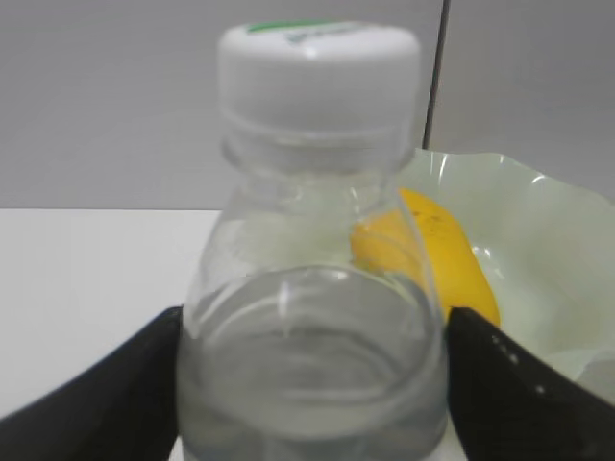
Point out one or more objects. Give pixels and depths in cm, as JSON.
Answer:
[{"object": "plate", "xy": [548, 230], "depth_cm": 29.1}, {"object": "mango", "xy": [466, 273], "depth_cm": 22.5}, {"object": "bottle", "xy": [316, 191], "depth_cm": 34.2}]

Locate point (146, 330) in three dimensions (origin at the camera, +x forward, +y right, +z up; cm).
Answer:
(10.2, -3.5, -2.5)

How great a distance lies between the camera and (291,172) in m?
0.34

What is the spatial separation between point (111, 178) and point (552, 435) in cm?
35.2

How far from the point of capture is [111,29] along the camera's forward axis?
307 mm

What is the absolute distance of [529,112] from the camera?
339 mm

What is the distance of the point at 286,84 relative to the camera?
1.005ft

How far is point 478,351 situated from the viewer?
98mm

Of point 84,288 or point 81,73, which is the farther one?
point 81,73

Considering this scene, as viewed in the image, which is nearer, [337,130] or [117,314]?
[117,314]

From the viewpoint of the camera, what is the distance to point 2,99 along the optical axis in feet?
1.09

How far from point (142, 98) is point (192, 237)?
4.05 inches

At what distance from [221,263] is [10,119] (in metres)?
0.19

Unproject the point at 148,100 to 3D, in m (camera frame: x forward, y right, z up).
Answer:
(0.331, -0.111, 0.079)

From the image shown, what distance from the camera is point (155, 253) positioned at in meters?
0.32

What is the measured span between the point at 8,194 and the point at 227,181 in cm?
17.1

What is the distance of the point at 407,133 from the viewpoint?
35.1 cm

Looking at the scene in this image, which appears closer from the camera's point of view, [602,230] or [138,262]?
[602,230]
